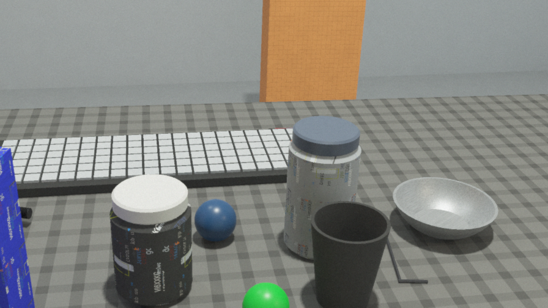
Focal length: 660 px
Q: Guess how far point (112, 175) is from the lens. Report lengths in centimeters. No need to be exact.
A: 75 centimeters
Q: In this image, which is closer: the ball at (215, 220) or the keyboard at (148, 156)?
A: the ball
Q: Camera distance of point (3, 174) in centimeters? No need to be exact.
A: 46 centimeters
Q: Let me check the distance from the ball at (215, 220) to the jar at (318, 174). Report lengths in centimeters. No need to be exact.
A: 12 centimeters
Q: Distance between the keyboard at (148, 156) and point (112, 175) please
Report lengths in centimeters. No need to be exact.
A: 6 centimeters
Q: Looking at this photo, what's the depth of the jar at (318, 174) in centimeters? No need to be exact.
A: 60 centimeters
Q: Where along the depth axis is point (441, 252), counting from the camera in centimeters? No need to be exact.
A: 67 centimeters
